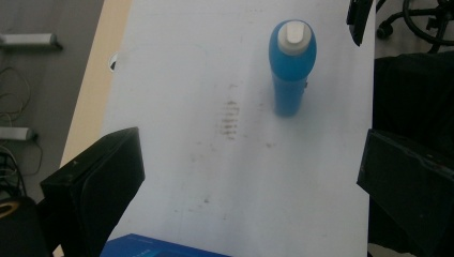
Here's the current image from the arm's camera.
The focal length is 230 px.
To drop the blue box seen at (133, 245) out of the shot soonest, which way should the camera pan, right or left?
Answer: Right.
Would tapping the white cap seen at (296, 34) from the right move it closer to the middle of the image?
Answer: Yes.
